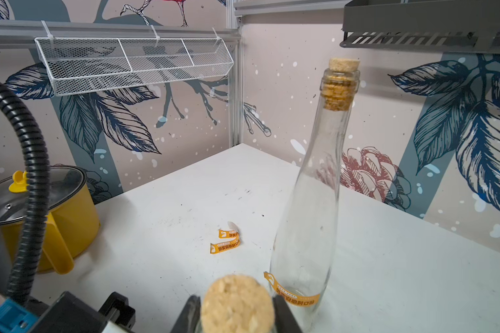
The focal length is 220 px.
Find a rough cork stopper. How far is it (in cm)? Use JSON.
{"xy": [236, 310], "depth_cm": 6.7}
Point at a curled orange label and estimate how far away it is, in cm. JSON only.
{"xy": [218, 247], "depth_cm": 44.6}
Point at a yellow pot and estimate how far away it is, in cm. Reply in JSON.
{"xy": [72, 217], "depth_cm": 39.5}
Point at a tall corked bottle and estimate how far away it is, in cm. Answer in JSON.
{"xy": [304, 247], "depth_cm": 24.0}
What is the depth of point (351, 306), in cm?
35.2
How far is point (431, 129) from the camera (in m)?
0.482
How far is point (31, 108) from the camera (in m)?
0.469
